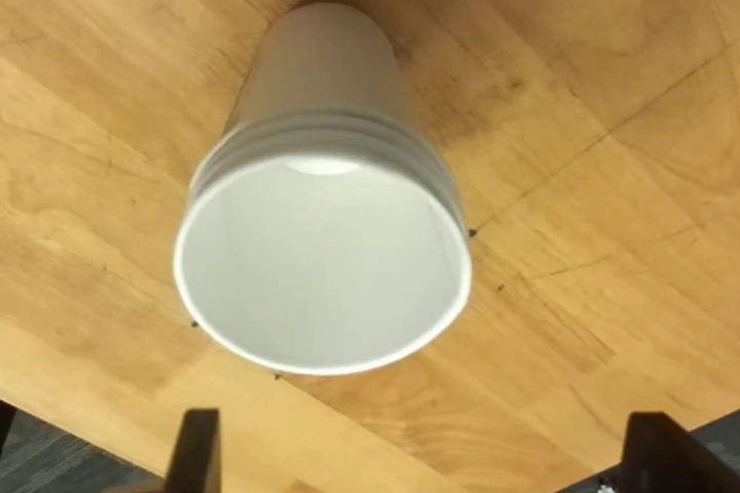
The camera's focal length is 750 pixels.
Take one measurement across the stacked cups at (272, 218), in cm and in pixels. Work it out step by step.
True size ≈ 8.4 cm
Opposite edges: (173, 265), (432, 145)
Size in pixels = √((432 - 173)² + (265 - 145)²) = 285 px
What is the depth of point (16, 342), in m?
0.46
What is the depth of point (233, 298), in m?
0.25
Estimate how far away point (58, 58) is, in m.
0.32
